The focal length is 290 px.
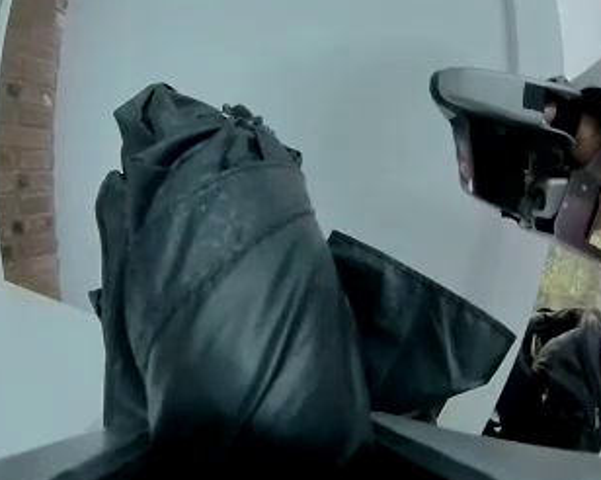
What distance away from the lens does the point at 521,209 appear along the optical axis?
22.6 centimetres

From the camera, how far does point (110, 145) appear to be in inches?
24.43

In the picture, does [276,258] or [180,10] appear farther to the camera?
[180,10]

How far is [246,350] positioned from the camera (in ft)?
0.254

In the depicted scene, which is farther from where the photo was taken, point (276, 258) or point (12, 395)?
point (12, 395)

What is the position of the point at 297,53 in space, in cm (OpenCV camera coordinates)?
(0.2, -35.1, 51.7)

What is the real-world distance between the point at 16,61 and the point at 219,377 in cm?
94.8

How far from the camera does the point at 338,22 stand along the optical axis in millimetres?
495

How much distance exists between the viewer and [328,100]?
1.703 feet

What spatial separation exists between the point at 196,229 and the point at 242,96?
21.34 inches

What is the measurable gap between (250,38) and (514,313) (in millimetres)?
729

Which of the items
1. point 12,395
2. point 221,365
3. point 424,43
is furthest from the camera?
point 424,43

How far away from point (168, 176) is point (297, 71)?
1.707 ft

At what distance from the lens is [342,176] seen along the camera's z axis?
53.3cm

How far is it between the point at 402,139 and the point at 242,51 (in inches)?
13.72

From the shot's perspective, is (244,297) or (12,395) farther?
(12,395)

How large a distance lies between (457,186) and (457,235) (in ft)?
0.278

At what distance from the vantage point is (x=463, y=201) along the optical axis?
49.7cm

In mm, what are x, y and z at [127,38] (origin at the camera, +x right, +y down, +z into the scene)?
(-396, -502, 575)

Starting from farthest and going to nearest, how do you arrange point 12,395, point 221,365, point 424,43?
point 424,43
point 12,395
point 221,365

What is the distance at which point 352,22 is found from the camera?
0.491m

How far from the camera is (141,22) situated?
0.563m

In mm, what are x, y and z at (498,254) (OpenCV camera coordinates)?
(359, 20, 494)
